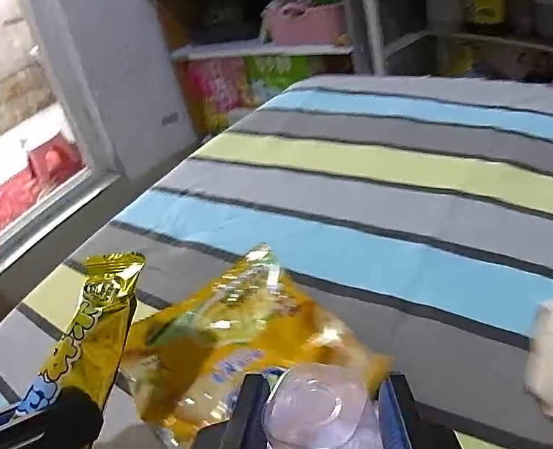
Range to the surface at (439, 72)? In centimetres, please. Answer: 123.8 cm
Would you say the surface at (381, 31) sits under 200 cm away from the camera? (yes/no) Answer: Yes
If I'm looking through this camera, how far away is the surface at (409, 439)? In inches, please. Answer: 3.2 in
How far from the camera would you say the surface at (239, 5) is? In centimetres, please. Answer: 123.4 cm
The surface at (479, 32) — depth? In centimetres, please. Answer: 101.7 cm
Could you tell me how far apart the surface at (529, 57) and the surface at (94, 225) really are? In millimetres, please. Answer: 1355 mm
